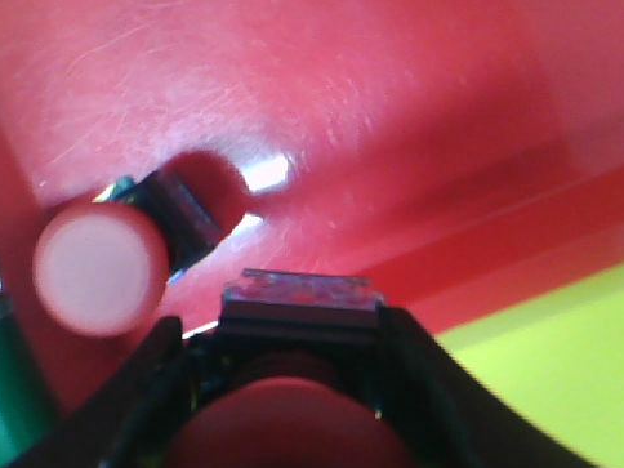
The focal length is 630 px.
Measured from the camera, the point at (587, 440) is 26 cm away.
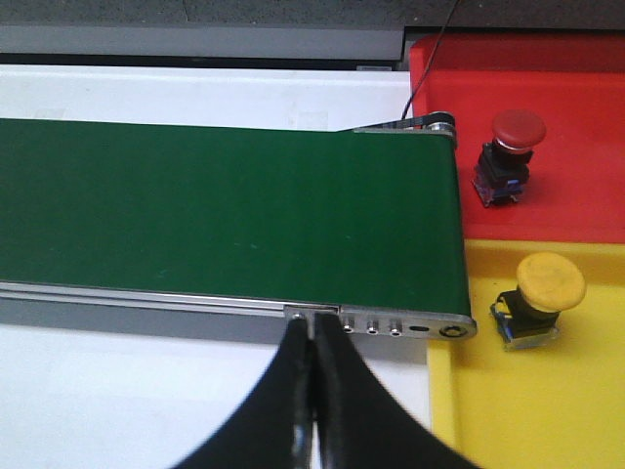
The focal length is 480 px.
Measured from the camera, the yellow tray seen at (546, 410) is 31 cm away.
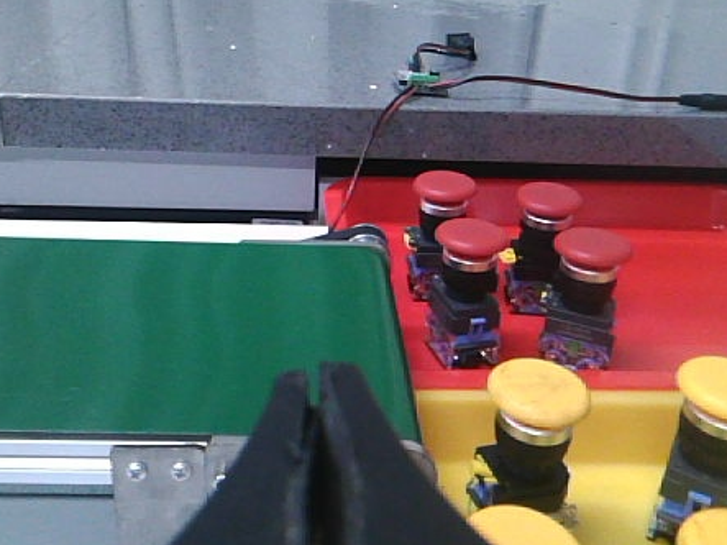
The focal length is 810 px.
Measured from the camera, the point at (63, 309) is 35 cm away.
